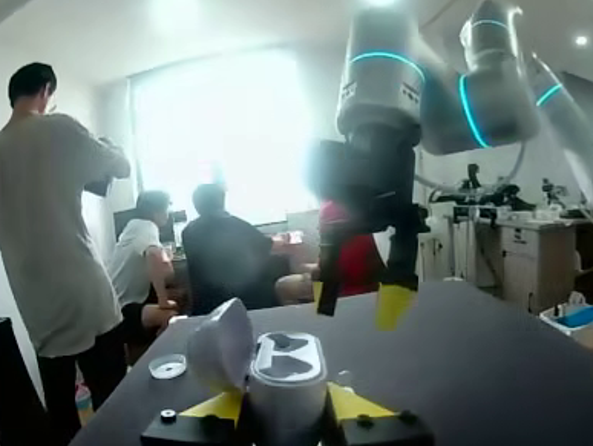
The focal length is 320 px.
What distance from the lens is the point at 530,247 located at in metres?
1.44

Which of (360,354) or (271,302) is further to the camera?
(271,302)

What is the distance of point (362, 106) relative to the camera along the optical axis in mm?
298

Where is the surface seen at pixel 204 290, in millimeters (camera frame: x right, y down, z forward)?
(-487, 351, 1633)

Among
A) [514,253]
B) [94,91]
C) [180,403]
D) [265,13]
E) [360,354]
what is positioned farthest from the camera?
[94,91]

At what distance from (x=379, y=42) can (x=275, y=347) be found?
1.113 feet

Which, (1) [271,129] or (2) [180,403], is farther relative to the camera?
(1) [271,129]

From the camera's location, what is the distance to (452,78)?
325 mm

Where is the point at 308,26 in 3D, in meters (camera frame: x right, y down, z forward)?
(0.124, -1.815, 2.573)

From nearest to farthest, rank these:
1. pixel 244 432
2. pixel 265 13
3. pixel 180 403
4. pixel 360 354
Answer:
pixel 244 432 → pixel 180 403 → pixel 360 354 → pixel 265 13

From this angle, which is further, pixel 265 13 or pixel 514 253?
pixel 265 13

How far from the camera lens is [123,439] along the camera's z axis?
0.26 metres

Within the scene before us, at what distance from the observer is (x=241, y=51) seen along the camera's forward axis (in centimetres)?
284.2

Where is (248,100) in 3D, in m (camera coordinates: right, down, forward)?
(-0.433, -1.164, 2.867)

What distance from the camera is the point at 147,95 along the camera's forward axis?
2826 millimetres

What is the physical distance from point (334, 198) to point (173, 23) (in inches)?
105.94

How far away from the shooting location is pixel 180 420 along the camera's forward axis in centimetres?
7.1

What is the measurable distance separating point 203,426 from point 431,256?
288.9 centimetres

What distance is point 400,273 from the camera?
240 mm

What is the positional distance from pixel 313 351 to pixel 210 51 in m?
3.25

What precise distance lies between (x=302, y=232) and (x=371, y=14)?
2.04 meters

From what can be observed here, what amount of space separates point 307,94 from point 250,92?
1.730ft

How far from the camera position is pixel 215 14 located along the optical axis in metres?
2.18
